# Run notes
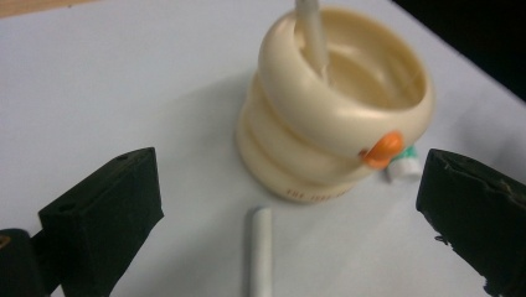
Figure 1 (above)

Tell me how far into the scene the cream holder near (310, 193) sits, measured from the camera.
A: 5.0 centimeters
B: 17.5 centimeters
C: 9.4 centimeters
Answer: B: 17.5 centimeters
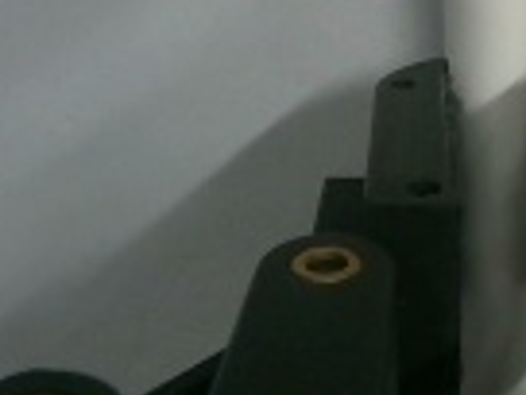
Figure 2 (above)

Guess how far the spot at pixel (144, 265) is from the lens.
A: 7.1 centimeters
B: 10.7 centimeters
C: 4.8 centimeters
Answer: B: 10.7 centimeters
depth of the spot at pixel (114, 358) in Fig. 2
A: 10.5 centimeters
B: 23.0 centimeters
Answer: A: 10.5 centimeters
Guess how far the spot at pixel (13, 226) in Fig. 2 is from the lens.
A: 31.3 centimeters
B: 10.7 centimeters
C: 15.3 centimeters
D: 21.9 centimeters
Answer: B: 10.7 centimeters
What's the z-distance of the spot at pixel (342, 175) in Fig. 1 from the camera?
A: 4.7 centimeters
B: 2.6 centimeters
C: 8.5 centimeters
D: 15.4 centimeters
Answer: D: 15.4 centimeters
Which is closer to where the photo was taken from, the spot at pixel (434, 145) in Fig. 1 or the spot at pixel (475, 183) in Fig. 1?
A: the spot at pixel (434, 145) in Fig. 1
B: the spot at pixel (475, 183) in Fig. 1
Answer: B: the spot at pixel (475, 183) in Fig. 1
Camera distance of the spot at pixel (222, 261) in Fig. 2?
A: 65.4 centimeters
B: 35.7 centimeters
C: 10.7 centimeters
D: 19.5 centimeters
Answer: C: 10.7 centimeters
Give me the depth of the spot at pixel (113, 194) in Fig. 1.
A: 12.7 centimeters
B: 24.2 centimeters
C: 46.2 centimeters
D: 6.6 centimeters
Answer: D: 6.6 centimeters
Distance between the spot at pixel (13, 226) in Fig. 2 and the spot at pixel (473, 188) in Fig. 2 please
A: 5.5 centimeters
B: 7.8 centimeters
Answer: A: 5.5 centimeters
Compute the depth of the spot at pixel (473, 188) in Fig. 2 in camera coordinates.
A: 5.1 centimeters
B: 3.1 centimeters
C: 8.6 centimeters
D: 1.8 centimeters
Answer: C: 8.6 centimeters
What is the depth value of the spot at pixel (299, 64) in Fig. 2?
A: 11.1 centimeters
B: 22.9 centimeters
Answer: A: 11.1 centimeters
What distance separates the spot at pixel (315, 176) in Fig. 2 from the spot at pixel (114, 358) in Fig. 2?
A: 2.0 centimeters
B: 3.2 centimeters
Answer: B: 3.2 centimeters
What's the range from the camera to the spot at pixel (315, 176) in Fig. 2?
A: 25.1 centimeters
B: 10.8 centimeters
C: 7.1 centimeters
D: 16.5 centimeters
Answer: B: 10.8 centimeters
